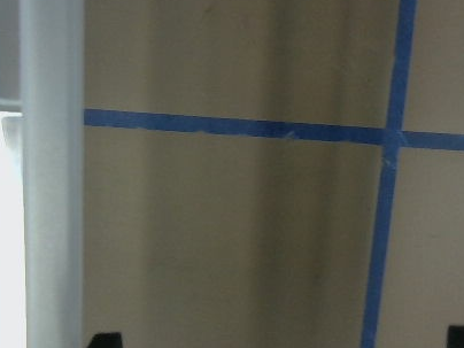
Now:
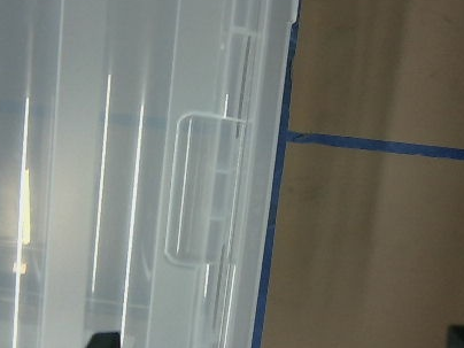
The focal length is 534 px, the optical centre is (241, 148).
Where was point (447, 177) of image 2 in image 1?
[246, 163]
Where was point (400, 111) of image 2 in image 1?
[166, 68]
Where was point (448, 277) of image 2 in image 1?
[262, 306]
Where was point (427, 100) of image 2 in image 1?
[206, 49]
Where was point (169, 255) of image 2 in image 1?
out of view
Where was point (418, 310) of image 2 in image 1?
out of view
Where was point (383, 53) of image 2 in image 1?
out of view
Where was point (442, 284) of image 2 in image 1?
[255, 316]
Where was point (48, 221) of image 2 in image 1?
out of view
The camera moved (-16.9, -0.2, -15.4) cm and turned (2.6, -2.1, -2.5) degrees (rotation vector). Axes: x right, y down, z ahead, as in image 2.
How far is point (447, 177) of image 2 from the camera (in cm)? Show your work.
Match in image 1: (246, 163)
Lens distortion: small
Without the rotation = (246, 163) rotated by (-2.6, 2.1, 2.5) degrees = (264, 188)
Parallax in x = 264 - 447 = -183 px
Pixels from centre = 264 - 241 = 23 px
Depth = (focal length * move right - pixels from centre * move ahead) / parallax = (534 * (-16.9) - 23 * (-15.4)) / (-183) = (-9024.6 - (-354.2)) / (-183) = -8670.4 / (-183) = 47.4 cm
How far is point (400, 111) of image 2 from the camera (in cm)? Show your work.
Match in image 1: (166, 68)
Lens distortion: small
Without the rotation = (166, 68) rotated by (-2.6, 2.1, 2.5) degrees = (189, 90)
Parallax in x = 189 - 400 = -211 px
Pixels from centre = 189 - 241 = -52 px
Depth = (focal length * move right - pixels from centre * move ahead) / parallax = (534 * (-16.9) - (-52) * (-15.4)) / (-211) = (-9024.6 - 800.8) / (-211) = -9825.4 / (-211) = 46.6 cm
